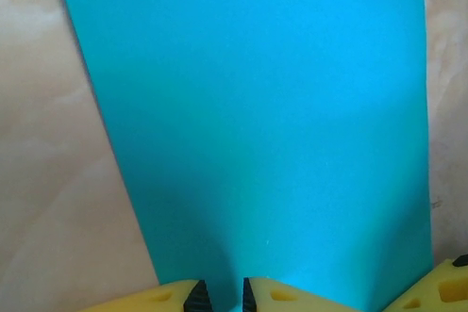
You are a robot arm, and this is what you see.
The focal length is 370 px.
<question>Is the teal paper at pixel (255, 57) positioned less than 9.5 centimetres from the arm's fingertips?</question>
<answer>Yes</answer>
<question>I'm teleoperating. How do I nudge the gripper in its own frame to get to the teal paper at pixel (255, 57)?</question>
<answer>Right 0.8 centimetres, up 5.5 centimetres, forward 2.0 centimetres</answer>
